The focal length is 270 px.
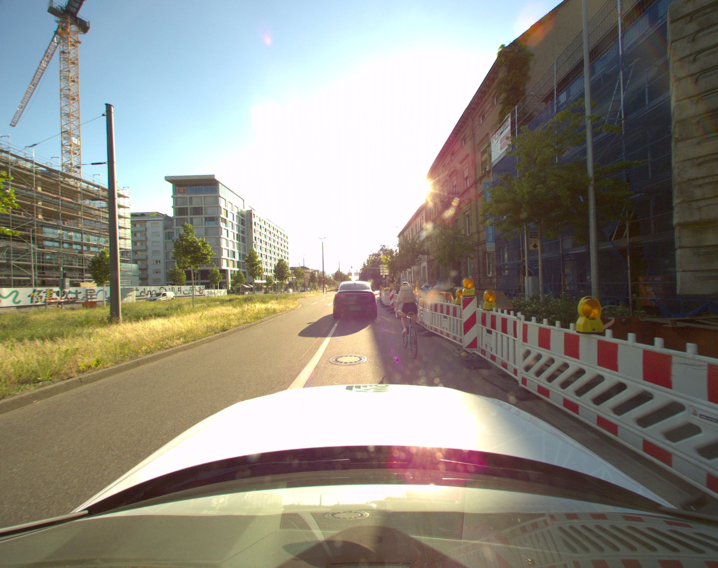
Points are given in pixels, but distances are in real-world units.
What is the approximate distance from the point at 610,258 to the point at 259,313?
14640 millimetres

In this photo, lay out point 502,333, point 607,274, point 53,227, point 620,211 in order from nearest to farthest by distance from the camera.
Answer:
point 502,333 < point 620,211 < point 607,274 < point 53,227

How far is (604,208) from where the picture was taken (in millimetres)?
8127

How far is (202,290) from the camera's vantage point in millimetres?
59776

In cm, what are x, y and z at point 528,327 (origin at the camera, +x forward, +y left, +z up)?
(363, -223, -60)

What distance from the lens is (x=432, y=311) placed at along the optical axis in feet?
26.1

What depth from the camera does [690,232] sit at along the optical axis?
12.3ft

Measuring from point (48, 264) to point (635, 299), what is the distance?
198 feet

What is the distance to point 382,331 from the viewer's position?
876 cm

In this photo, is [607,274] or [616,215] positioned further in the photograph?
[607,274]

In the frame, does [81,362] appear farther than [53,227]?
No

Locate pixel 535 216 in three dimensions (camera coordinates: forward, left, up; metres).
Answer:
(8.29, -5.28, 2.01)

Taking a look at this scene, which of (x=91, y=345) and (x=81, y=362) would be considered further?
(x=91, y=345)

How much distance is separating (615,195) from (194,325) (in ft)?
43.3

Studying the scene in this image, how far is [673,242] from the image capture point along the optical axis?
3.85 metres

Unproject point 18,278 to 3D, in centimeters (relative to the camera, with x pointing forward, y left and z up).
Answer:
(3484, 4484, 57)

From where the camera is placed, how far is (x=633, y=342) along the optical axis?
90.2 inches

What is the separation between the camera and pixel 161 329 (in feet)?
29.8

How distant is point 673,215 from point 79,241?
206 ft

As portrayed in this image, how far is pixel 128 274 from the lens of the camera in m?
62.5

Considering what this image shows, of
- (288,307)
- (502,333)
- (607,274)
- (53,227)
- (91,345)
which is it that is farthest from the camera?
(53,227)

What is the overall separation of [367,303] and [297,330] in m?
3.35

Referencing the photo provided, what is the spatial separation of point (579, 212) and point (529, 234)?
244 centimetres
